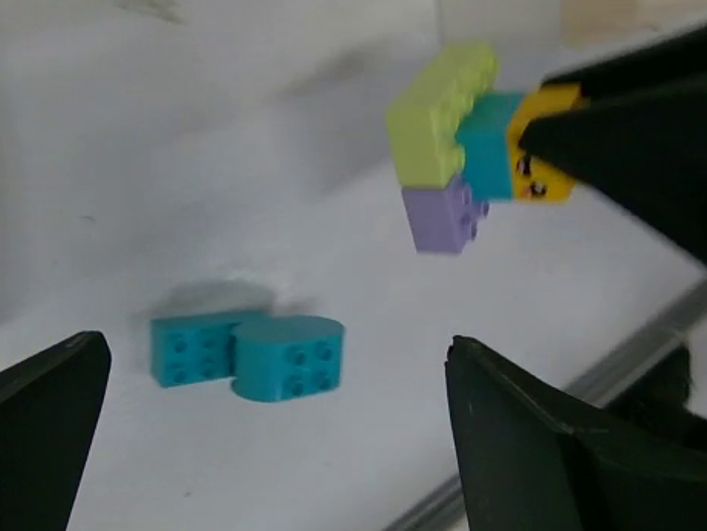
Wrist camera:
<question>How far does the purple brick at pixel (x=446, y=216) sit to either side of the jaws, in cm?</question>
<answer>right by 6.6 centimeters</answer>
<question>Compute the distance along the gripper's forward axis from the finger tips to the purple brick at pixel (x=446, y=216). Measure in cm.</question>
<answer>8.6 centimeters</answer>
